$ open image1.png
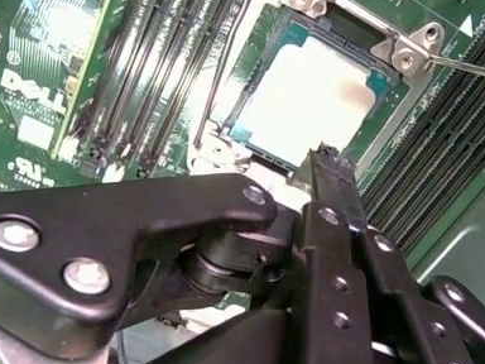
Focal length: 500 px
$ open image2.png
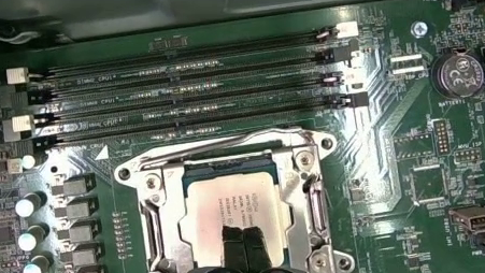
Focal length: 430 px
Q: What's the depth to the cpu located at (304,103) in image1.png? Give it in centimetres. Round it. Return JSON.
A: {"estimate_cm": 20}
